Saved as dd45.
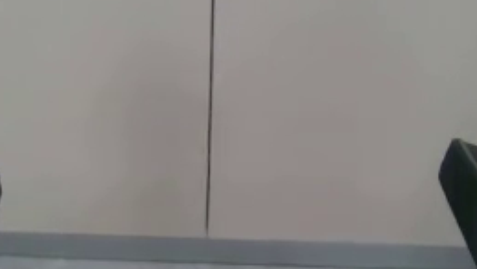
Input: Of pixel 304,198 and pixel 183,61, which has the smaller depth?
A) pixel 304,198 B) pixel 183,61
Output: B)
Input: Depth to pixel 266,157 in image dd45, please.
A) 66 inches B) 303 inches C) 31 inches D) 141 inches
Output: C)
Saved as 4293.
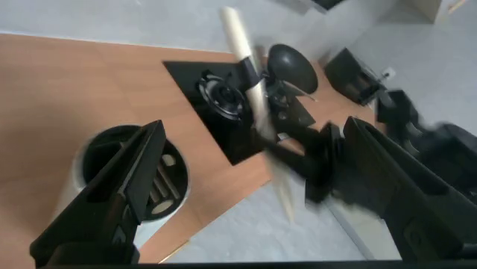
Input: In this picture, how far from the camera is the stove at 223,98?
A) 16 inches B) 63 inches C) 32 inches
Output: C)
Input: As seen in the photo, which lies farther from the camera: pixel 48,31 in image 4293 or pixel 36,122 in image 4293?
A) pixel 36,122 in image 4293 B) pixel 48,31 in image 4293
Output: B)
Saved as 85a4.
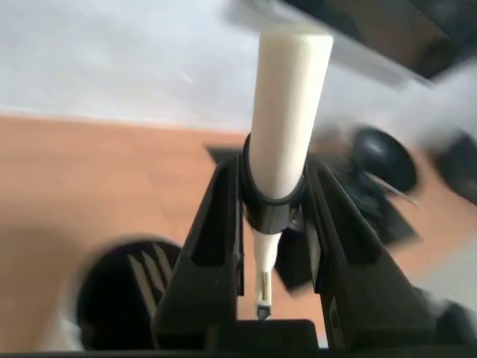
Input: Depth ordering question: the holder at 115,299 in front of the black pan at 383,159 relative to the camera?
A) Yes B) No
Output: A)
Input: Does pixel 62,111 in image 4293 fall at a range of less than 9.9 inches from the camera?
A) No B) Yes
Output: A)
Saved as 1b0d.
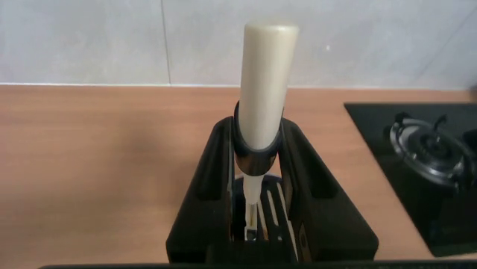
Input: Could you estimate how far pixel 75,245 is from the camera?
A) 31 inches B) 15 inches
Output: B)
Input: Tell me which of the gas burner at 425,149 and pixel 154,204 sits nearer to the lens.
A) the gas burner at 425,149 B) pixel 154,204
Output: B)
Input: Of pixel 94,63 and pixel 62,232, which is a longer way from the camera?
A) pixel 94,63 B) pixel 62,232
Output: A)
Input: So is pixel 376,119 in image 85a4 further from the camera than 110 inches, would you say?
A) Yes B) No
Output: B)
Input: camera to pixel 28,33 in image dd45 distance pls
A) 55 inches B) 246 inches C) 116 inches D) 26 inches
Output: D)
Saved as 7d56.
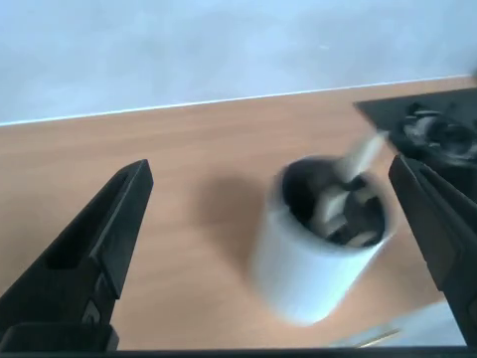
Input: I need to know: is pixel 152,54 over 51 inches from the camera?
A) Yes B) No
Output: B)
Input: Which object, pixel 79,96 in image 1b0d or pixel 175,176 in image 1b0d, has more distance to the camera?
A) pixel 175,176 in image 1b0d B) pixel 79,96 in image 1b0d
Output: B)
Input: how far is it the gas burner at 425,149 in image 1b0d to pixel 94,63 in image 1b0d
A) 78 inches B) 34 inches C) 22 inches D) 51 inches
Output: B)
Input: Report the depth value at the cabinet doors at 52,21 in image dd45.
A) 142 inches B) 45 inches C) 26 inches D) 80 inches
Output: C)
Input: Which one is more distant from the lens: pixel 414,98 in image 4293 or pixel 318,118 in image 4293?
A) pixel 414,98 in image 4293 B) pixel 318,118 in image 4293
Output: A)
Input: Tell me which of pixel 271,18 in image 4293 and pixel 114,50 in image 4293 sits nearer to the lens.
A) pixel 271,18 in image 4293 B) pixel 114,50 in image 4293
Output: B)
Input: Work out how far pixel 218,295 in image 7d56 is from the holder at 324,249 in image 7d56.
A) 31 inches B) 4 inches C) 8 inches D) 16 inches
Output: C)
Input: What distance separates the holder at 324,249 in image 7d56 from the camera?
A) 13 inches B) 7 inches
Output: A)
